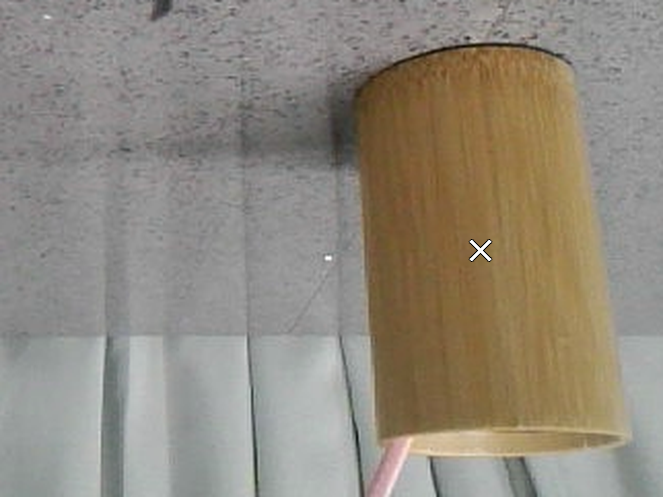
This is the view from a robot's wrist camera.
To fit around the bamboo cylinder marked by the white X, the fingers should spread 7.6 cm.
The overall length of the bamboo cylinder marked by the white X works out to 14.9 cm.
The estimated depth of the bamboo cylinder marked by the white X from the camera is 32.4 cm.
